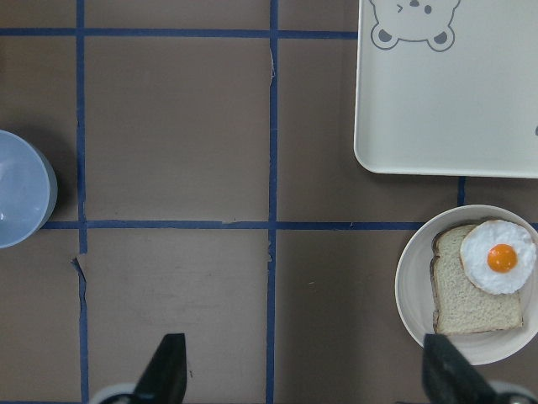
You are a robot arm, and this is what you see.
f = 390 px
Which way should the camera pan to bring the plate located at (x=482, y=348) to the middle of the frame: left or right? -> right
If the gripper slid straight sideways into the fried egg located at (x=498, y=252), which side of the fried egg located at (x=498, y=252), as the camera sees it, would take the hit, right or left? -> left
